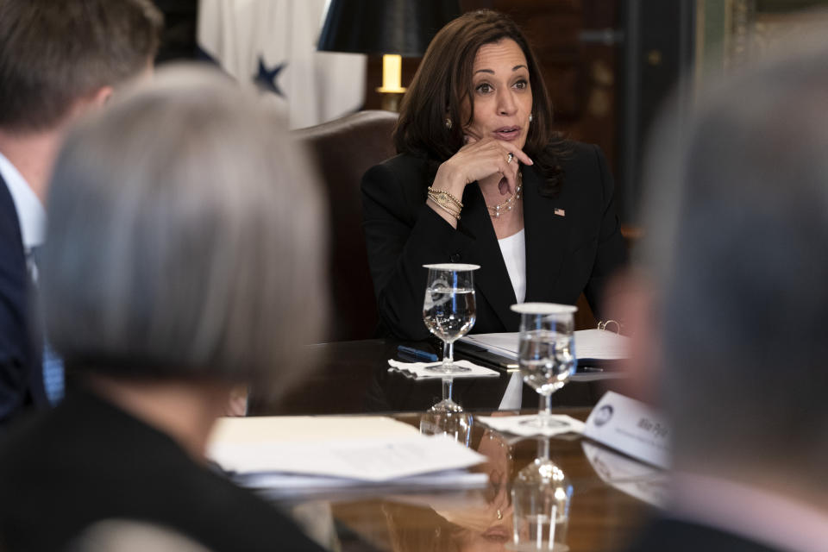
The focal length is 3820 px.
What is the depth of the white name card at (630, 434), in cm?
527.1
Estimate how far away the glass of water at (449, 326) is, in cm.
552.3
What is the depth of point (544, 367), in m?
5.28
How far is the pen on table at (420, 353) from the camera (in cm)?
565.5
